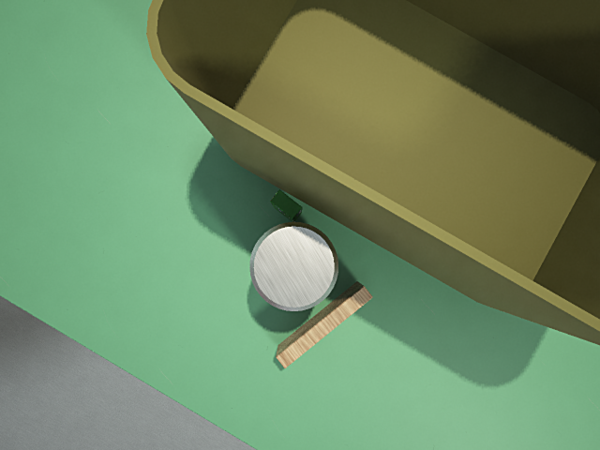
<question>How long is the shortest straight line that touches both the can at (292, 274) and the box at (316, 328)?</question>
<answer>around 2.7 cm</answer>
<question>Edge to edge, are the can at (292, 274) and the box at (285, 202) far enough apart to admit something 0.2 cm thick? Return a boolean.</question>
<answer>true</answer>
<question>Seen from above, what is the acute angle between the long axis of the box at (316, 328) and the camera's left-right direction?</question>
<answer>around 38 degrees</answer>
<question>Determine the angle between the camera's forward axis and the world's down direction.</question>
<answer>around 3 degrees</answer>
